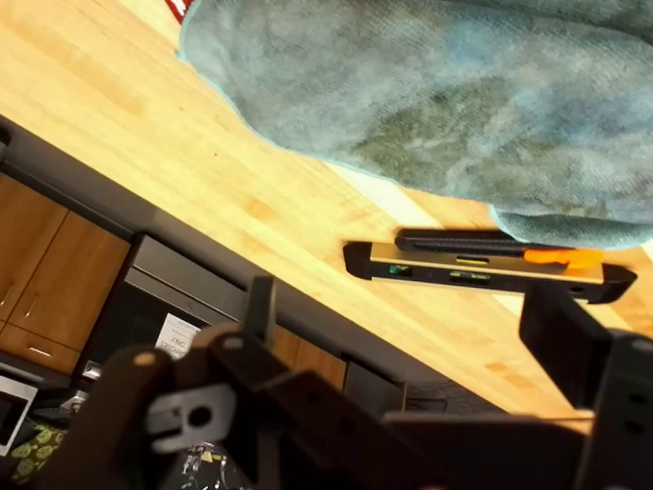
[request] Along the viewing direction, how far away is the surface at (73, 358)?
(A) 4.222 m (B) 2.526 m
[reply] B
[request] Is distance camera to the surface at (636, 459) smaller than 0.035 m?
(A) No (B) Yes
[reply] A
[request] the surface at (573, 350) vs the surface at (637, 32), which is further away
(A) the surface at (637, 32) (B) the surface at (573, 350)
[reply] A
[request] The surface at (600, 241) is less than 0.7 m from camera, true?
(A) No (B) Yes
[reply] B
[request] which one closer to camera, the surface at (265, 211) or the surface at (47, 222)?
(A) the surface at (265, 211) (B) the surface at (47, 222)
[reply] A
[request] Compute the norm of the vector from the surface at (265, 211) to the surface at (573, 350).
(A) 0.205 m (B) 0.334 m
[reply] B
